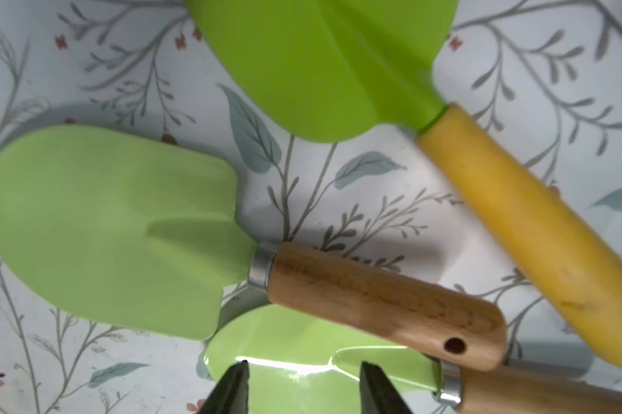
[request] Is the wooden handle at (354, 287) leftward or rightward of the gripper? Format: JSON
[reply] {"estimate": "right"}
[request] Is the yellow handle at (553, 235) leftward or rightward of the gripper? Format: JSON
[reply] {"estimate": "right"}
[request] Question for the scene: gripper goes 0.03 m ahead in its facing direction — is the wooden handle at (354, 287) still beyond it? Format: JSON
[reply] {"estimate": false}
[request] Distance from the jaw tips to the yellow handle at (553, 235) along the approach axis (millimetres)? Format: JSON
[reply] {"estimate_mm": 17}
